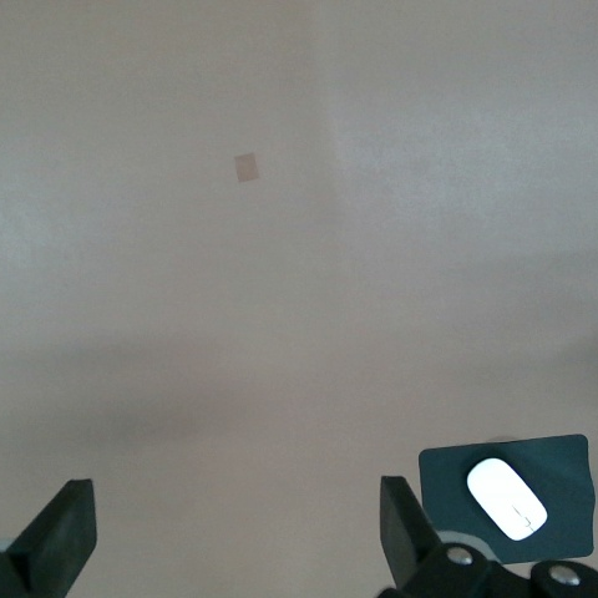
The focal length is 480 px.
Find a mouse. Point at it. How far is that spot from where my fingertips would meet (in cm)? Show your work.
Where the fingertips would meet: at (240, 487), depth ≈ 16.4 cm
Mouse: at (497, 488), depth ≈ 56.5 cm
Ahead = object depth - fingertip depth = 56.5 - 16.4 = 40.1 cm
Right of the fingertips ≈ 27.8 cm
Down from the fingertips ≈ 15.5 cm
Distance = √(ahead² + right² + down²) = √(40.1² + 27.8² + 15.5²) = 51.2 cm
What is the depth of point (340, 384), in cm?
57.4
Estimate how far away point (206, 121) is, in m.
0.539
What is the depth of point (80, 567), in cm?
13.5
